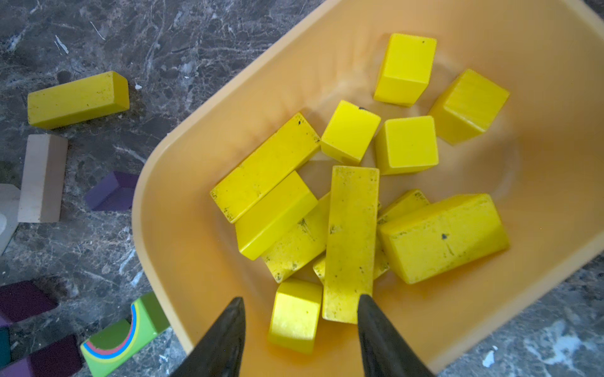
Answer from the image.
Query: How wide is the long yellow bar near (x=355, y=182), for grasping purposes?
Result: 2.9 centimeters.
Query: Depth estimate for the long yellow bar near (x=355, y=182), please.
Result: 13.5 centimeters.
